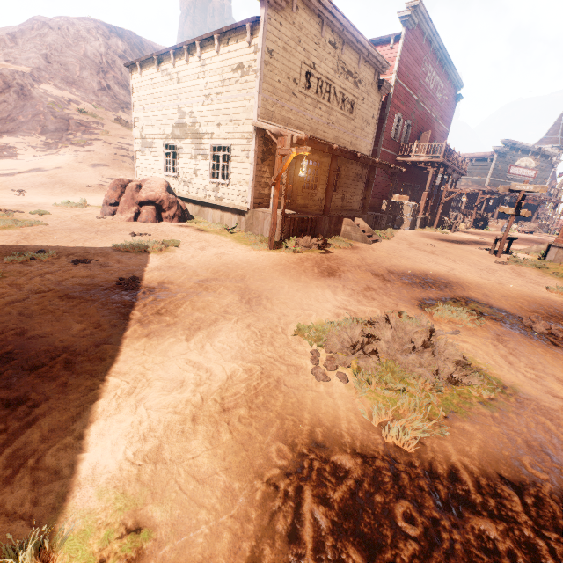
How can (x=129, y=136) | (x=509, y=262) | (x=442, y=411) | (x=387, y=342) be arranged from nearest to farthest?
1. (x=442, y=411)
2. (x=387, y=342)
3. (x=509, y=262)
4. (x=129, y=136)

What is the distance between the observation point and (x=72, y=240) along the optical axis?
7809 millimetres

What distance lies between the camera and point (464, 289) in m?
7.58

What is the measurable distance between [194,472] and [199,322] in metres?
2.43

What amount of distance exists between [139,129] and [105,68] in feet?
133

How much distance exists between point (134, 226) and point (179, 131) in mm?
5872

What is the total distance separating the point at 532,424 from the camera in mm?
2920

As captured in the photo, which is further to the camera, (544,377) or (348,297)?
(348,297)

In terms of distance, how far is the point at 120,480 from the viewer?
6.50ft

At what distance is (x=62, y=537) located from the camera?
156 centimetres

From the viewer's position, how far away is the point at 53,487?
1.89m

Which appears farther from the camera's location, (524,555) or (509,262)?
(509,262)

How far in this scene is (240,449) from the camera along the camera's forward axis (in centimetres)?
231

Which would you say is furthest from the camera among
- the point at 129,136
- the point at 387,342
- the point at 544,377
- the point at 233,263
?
the point at 129,136

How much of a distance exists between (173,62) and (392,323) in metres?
15.0

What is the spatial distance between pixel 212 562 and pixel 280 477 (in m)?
0.66

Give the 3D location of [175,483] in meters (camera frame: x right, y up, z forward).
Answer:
(-0.75, -1.43, 2.00)

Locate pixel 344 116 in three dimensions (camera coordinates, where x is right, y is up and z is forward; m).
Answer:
(3.21, 8.42, 14.37)

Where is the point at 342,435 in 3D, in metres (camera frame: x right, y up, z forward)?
(0.55, -1.40, 2.55)

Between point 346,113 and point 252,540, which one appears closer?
point 252,540

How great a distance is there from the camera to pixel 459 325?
524 centimetres

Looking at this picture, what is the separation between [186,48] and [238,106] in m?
4.12

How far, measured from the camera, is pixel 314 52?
37.8 ft
